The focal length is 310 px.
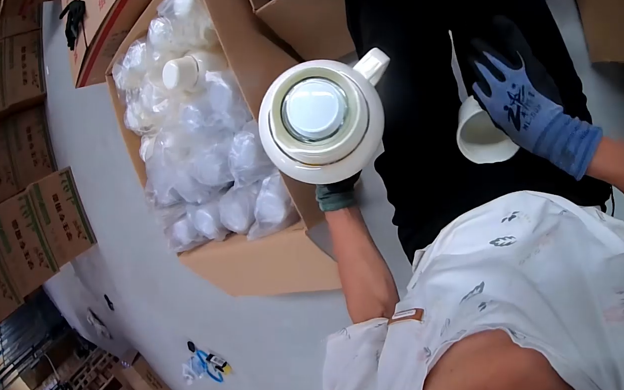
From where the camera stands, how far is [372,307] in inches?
15.90

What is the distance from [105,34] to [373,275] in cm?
116.9

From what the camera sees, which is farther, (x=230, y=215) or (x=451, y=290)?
(x=230, y=215)

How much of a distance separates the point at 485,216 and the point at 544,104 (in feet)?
0.471

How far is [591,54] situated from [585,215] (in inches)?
20.40

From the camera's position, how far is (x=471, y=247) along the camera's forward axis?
312mm

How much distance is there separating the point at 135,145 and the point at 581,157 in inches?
41.26

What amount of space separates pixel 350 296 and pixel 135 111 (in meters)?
0.796

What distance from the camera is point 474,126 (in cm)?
38.1

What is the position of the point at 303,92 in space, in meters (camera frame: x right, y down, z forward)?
(-0.008, -0.073, 0.212)

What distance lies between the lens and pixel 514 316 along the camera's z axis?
0.563 ft

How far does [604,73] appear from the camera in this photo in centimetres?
42.6

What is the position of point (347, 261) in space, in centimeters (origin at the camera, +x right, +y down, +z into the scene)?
(5.0, 9.7, 43.6)

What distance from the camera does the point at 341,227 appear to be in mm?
453

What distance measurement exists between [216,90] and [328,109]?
50.7 centimetres

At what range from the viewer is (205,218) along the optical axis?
801mm

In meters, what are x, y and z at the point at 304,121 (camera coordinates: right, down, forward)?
(-0.006, -0.052, 0.214)

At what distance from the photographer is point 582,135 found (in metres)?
0.213

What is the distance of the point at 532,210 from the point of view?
260 mm
